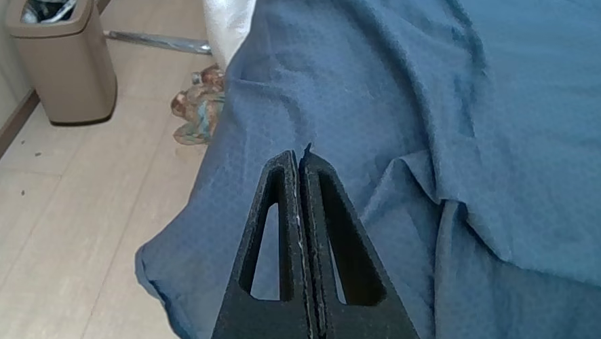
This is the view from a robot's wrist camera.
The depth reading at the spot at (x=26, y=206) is 107.4 cm.
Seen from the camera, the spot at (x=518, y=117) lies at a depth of 36.2 cm.
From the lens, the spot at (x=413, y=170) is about 31.0 cm away.
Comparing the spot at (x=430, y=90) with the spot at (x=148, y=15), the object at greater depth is the spot at (x=148, y=15).
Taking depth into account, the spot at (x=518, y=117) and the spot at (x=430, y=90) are 7.3 cm apart.
